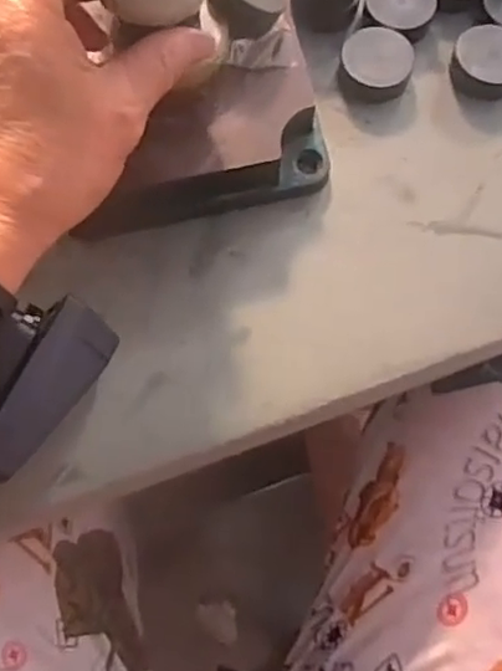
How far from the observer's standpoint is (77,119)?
0.800ft

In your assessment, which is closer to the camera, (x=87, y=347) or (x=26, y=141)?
(x=26, y=141)

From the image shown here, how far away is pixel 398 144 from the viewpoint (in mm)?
339

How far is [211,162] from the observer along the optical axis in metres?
0.300

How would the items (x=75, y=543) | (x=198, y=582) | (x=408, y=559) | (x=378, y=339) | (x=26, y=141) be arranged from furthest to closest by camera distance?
(x=198, y=582) > (x=75, y=543) > (x=408, y=559) > (x=378, y=339) > (x=26, y=141)

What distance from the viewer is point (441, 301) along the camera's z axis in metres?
0.321

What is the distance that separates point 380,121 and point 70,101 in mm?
160

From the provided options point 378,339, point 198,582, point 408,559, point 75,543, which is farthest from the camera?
point 198,582

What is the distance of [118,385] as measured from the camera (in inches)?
12.00

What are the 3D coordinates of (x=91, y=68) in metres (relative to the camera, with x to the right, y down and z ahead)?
(-0.056, -0.094, 0.257)

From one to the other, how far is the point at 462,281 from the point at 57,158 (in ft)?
0.578

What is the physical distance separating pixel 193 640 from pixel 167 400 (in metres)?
0.709

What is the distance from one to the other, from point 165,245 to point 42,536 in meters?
0.174

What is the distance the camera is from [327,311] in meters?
0.316

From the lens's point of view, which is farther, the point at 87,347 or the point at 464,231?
the point at 464,231

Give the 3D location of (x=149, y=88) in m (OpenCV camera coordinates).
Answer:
(-0.037, -0.091, 0.270)

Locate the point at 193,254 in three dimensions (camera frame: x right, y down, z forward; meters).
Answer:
(-0.025, -0.036, 0.324)

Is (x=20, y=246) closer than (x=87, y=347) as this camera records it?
Yes

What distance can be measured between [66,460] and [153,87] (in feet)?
0.482

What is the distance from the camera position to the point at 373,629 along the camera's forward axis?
14.80 inches

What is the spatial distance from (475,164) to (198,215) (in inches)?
4.94

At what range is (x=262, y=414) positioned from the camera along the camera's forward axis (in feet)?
0.995

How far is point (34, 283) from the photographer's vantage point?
12.20 inches
